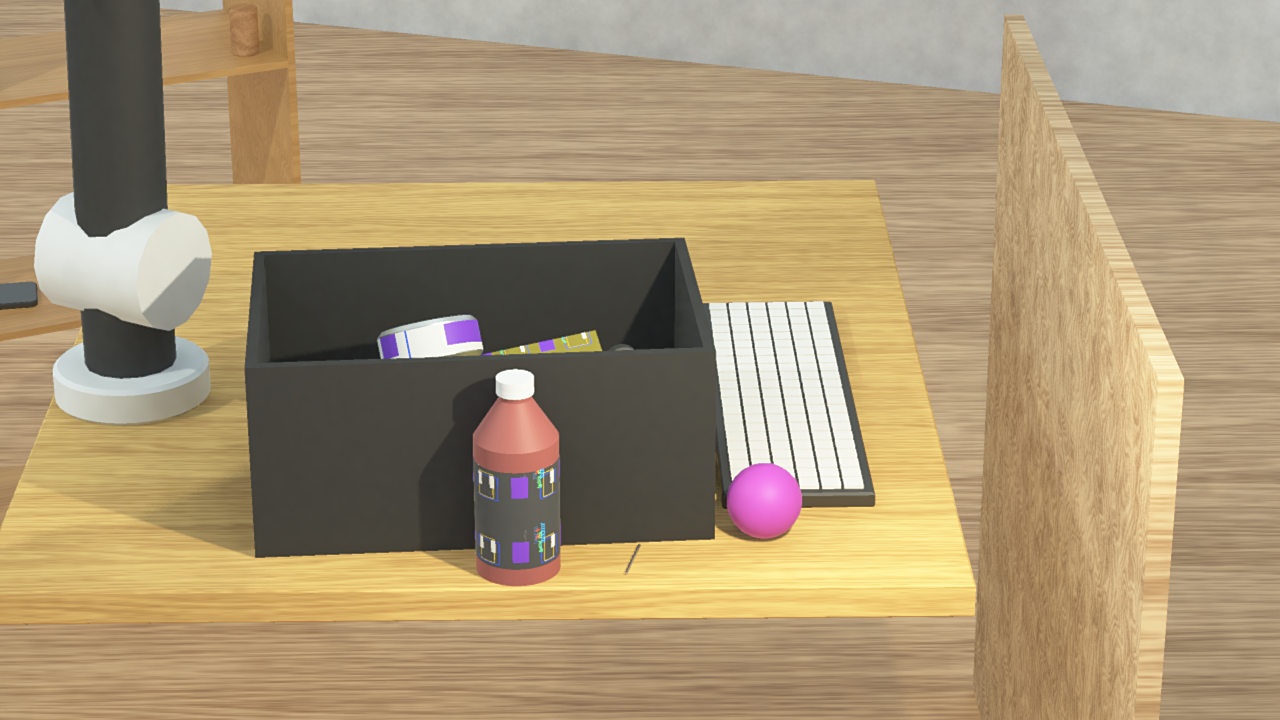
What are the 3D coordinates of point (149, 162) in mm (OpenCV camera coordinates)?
(-434, -175, 2711)

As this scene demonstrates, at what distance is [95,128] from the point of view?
8.814 ft

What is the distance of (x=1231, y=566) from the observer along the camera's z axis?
12.816 feet

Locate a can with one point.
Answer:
[433, 339]

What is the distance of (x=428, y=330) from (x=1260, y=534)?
1.780 meters

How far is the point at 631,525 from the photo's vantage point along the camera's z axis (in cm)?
253.8

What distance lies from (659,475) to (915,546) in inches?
8.69

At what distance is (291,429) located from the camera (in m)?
2.478

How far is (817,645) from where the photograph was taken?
3715 mm

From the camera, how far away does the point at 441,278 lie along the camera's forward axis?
2.706m

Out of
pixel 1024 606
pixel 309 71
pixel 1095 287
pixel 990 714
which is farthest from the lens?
pixel 309 71

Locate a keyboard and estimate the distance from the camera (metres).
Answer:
(787, 400), 2.770 metres

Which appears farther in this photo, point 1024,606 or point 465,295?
point 1024,606

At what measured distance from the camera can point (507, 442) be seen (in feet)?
7.968

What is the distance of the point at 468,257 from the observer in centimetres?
270.1

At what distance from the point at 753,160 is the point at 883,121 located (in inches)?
12.58

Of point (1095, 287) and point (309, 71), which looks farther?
point (309, 71)

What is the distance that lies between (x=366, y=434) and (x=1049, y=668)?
2.754 feet

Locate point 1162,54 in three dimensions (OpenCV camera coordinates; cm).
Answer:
(94.5, -55.2, 554.2)
